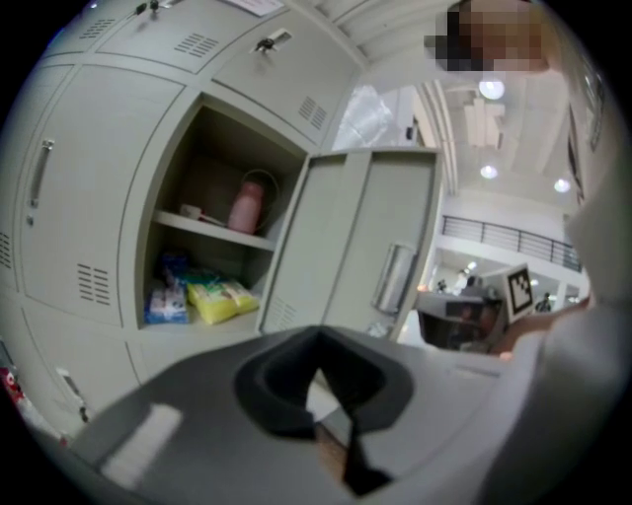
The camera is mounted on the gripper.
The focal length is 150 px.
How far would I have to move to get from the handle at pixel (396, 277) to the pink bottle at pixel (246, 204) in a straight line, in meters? ~0.381 m
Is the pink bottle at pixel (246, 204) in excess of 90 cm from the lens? no
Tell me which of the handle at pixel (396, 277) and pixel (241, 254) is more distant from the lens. pixel (241, 254)
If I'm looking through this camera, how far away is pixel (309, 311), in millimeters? ~257 mm
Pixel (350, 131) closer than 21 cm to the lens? no
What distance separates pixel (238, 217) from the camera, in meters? ~0.354 m
